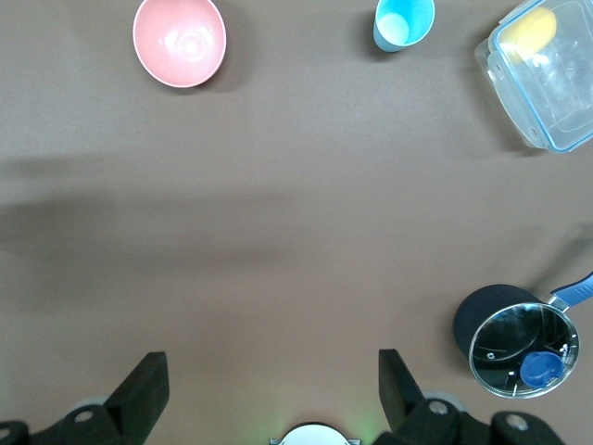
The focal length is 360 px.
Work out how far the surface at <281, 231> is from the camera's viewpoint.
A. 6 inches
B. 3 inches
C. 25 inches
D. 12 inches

C

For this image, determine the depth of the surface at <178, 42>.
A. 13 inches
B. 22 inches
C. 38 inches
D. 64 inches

B

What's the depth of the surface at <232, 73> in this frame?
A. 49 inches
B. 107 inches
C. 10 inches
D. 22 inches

D

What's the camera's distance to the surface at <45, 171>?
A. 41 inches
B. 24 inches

B

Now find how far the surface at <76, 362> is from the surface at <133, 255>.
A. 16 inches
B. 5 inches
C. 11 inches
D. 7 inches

C

